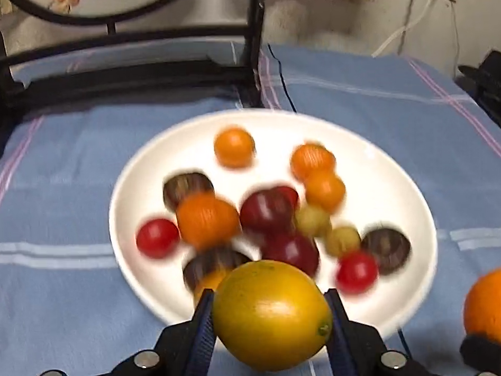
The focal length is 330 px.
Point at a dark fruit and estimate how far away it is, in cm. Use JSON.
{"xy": [292, 248], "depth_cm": 20.1}
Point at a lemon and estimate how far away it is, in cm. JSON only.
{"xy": [272, 318], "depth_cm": 9.2}
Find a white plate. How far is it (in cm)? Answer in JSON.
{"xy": [380, 191], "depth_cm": 29.7}
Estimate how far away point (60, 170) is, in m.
0.287
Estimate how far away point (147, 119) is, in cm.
36.5
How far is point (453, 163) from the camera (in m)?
0.380
